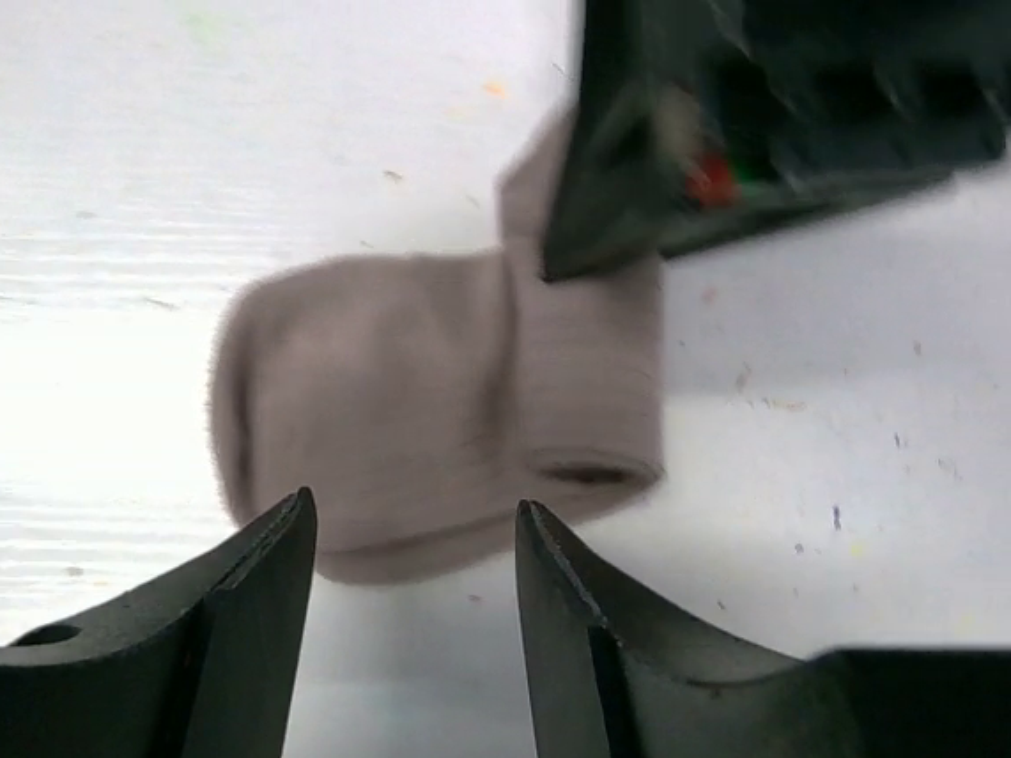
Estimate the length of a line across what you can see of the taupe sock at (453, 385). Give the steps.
Real size ≈ 13.1 cm
Opposite edges: (230, 508), (659, 273)
Apparent size = sqrt((659 - 230)^2 + (508 - 273)^2) = 489 px
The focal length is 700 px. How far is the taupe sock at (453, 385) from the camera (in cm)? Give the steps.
Depth = focal length * real size / apparent size = 700 * 13.1 / 489 = 18.8 cm
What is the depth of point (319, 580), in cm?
19.3
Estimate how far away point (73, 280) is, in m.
0.19
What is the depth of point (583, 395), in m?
0.19
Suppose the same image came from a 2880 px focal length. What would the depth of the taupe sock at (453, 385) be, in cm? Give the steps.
Depth = focal length * real size / apparent size = 2880 * 13.1 / 489 = 77.2 cm
